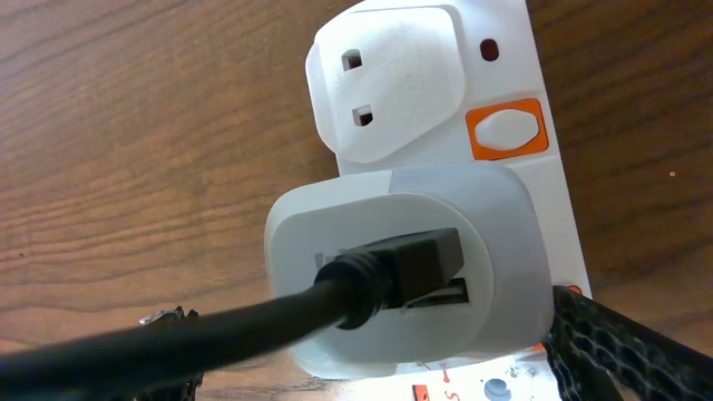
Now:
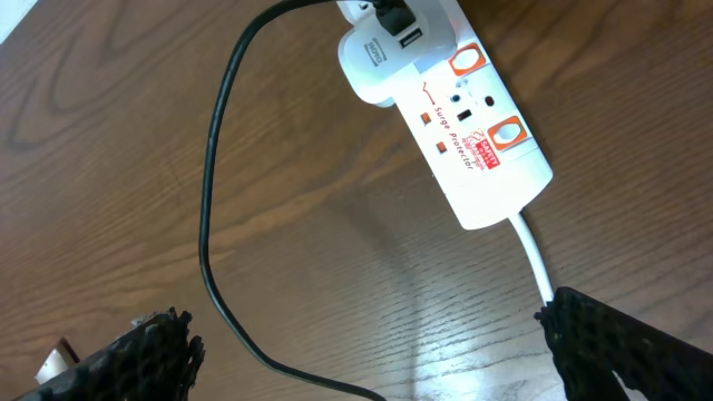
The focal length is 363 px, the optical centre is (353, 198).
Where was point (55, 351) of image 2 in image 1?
out of view
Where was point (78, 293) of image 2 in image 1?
out of view
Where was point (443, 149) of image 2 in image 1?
out of view
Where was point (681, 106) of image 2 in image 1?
out of view
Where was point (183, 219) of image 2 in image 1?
[25, 306]
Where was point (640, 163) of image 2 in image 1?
out of view
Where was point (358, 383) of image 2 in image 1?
out of view
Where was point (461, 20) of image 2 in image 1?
[560, 225]
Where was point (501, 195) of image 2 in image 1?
out of view
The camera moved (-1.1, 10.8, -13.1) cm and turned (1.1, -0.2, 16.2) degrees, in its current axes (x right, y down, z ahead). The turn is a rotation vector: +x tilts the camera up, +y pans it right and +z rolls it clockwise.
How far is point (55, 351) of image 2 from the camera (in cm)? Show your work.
Same point in image 1: out of view, so can't triangulate
Estimated depth ≈ 44.2 cm
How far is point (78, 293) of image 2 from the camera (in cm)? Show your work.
Same point in image 1: out of view, so can't triangulate
Estimated depth ≈ 42.9 cm
